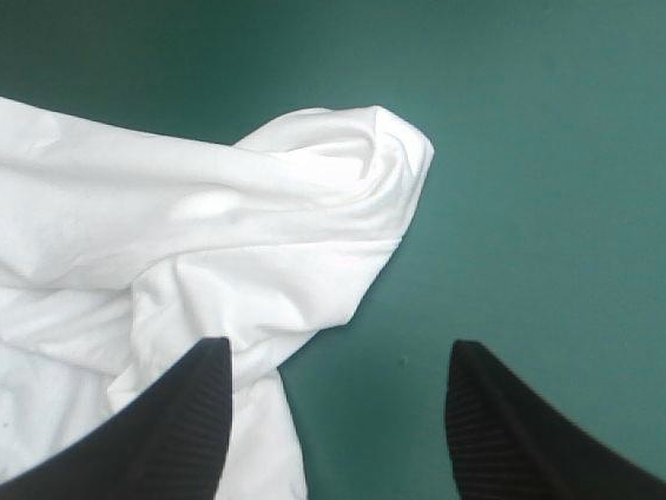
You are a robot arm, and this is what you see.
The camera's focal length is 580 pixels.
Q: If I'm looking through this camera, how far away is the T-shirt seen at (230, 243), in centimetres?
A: 31.3
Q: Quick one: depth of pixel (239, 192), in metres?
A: 0.325
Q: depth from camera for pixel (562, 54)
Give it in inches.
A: 14.2
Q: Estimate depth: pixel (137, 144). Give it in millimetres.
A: 347
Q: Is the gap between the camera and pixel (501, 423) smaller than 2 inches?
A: Nope.
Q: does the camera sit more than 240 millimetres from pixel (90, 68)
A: Yep.
